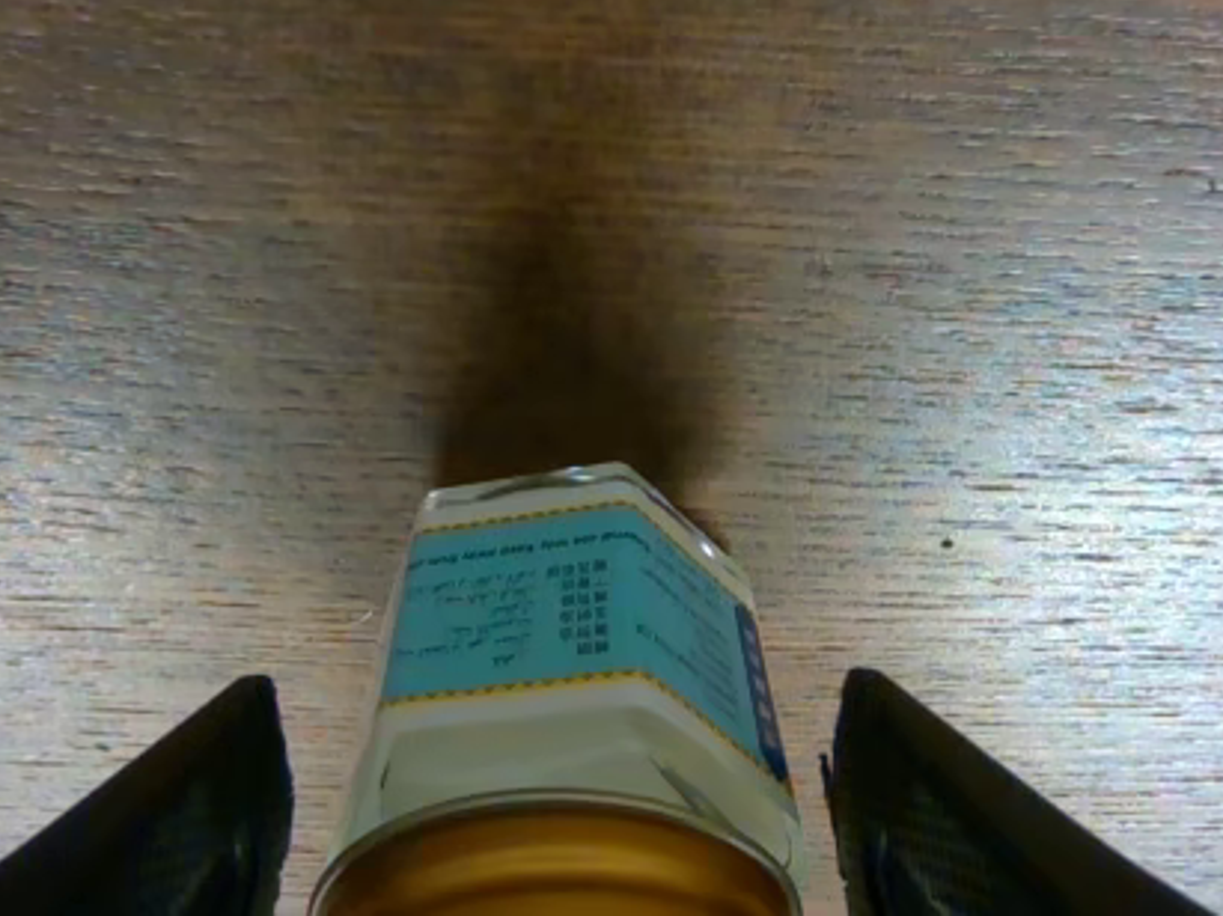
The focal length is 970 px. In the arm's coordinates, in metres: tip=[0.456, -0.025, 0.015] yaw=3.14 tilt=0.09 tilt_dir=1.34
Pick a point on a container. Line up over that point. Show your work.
Container: at (575, 747)
Spot straight below the gripper: (565, 559)
Error right in the image ≈ 0.001 m
Error up in the image ≈ 0.015 m (as if seen from straight overhead; perspective puts the point's pixel below the landing spot)
Image right, in the arm's axes = (cos(yaw), sin(yaw)) = (cos(3.14), sin(3.14)) = (-1.000, 0.002)
Image up, in the arm's axes = (-sin(yaw), cos(yaw)) = (-0.002, -1.000)
Move = error right × image right + error up × image up = 0.001 × (-1.000, 0.002) + 0.015 × (-0.002, -1.000) = (-0.001, -0.015) m
Target = tip + move = (0.456, -0.025) + (-0.001, -0.015) = (0.455, -0.040) m
Length of the move = √((-0.001)² + (-0.015)²) = 0.015 m
Already lined up (within 0.02 m)? 0.015 < 0.02, so yes
